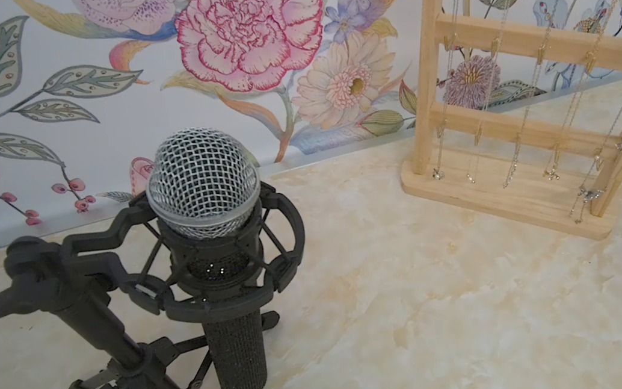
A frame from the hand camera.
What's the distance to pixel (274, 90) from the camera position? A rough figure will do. 52 centimetres
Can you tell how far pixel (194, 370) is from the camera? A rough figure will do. 37 centimetres
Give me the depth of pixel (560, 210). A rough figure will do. 41 centimetres
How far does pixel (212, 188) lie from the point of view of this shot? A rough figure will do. 20 centimetres
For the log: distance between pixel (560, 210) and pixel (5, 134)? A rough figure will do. 60 centimetres
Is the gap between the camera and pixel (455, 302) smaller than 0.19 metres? Nope
